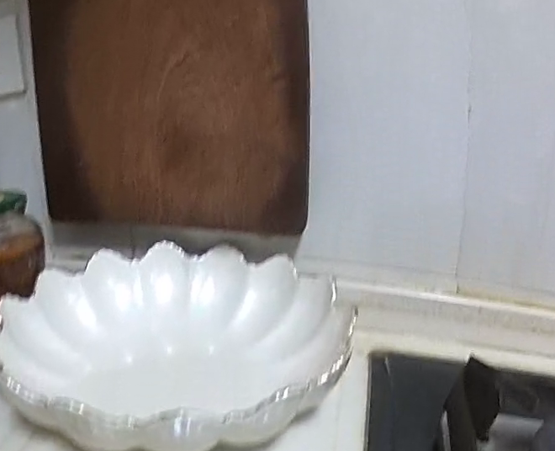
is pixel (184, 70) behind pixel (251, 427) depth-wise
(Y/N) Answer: Y.
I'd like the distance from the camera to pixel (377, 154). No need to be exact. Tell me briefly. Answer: The distance between the lens and pixel (377, 154) is 0.48 m.
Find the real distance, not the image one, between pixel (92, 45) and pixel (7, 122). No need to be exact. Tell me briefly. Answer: Taking depth into account, pixel (92, 45) and pixel (7, 122) are 0.15 m apart.
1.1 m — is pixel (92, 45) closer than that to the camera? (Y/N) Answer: Y.
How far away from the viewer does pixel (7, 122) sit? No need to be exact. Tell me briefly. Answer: From the viewpoint of this photo, pixel (7, 122) is 0.52 m away.
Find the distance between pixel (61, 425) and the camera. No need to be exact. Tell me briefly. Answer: The distance from the camera to pixel (61, 425) is 0.27 m.
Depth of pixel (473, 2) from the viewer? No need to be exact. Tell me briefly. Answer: Relative to the camera, pixel (473, 2) sits at a depth of 0.42 m.
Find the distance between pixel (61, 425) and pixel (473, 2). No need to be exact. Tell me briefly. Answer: Pixel (473, 2) lies at a distance from pixel (61, 425) of about 0.48 m.
